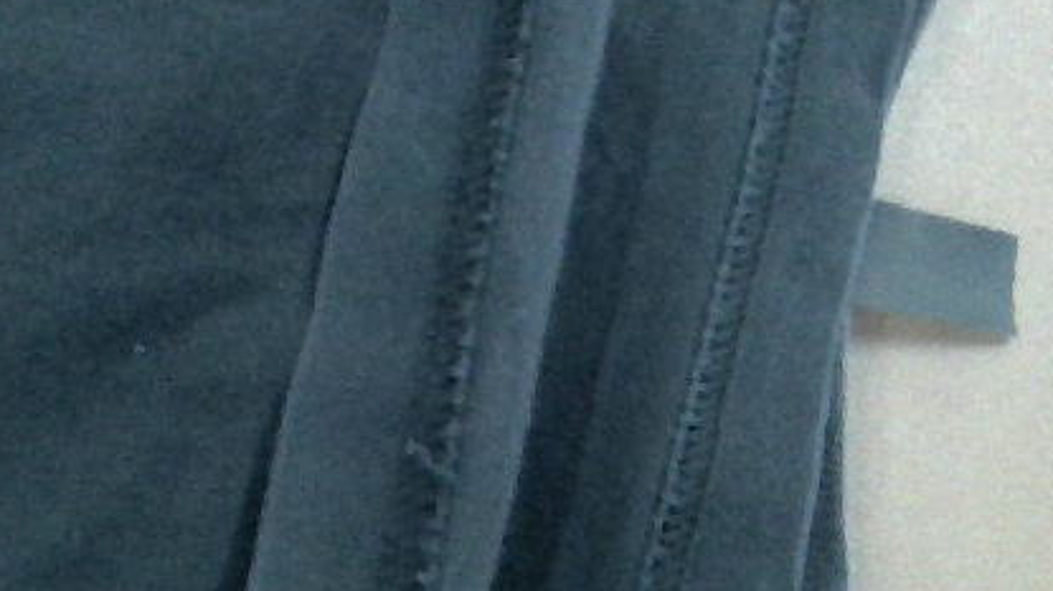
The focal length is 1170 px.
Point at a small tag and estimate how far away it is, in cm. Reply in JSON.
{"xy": [932, 267], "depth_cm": 17.2}
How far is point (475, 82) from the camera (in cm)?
15.6
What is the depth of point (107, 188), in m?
0.148
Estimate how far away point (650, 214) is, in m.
0.159
